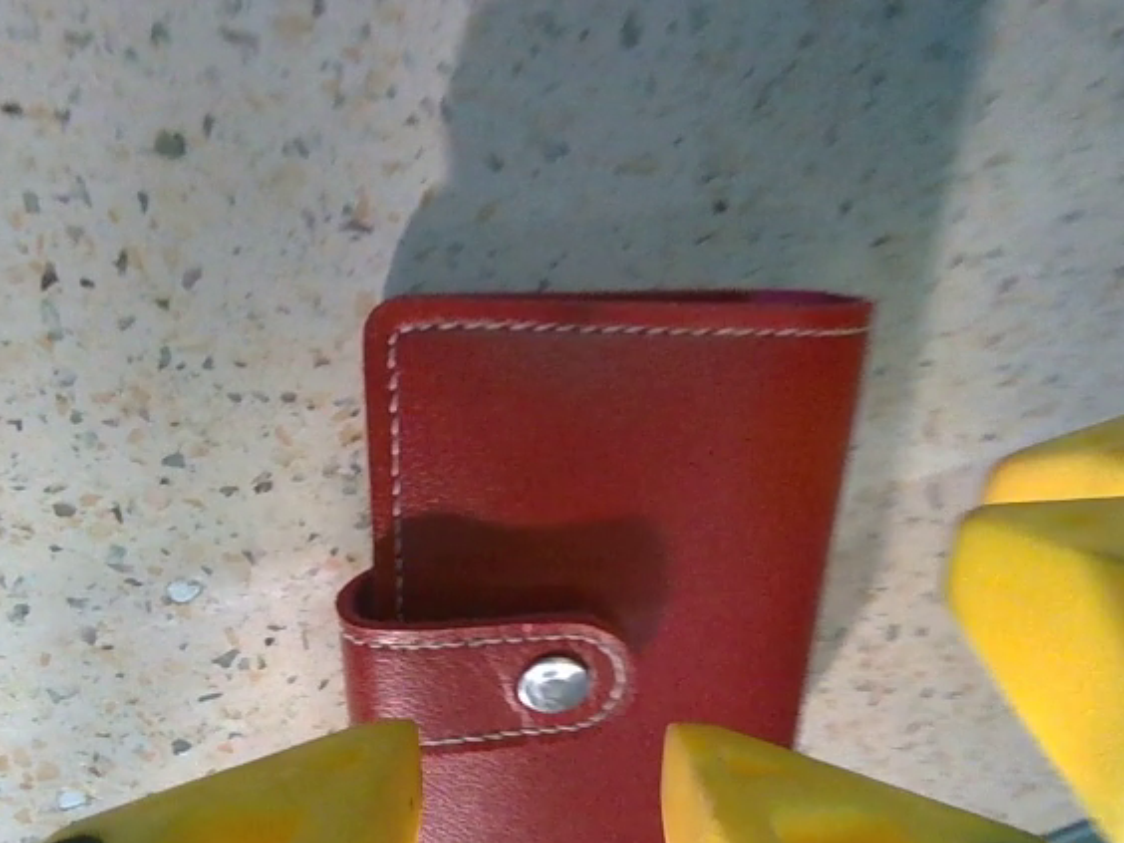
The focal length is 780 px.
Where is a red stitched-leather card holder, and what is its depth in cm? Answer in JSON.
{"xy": [610, 539], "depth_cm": 10.9}
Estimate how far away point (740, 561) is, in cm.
11.5
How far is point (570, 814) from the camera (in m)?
0.122
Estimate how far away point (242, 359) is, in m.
0.108
